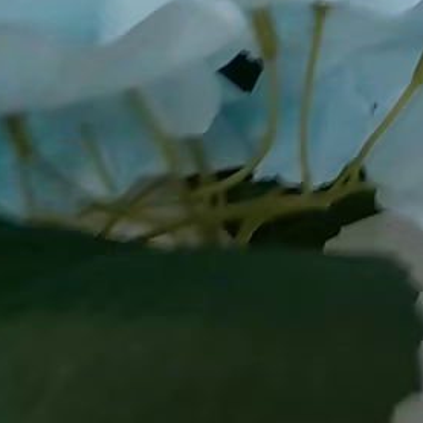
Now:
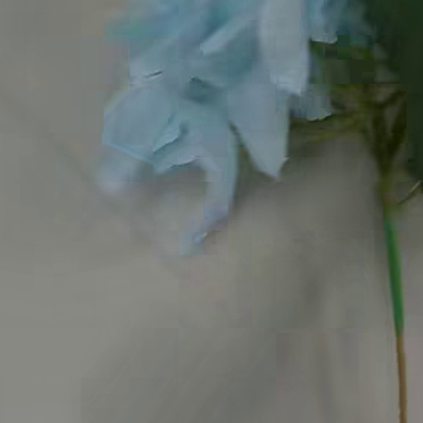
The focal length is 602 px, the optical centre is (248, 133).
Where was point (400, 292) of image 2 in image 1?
out of view
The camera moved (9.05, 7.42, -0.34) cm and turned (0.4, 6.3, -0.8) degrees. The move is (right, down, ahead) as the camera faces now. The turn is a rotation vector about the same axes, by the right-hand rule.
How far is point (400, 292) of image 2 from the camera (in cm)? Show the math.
Match in image 1: out of view, so can't triangulate
Estimated depth: about 23.2 cm
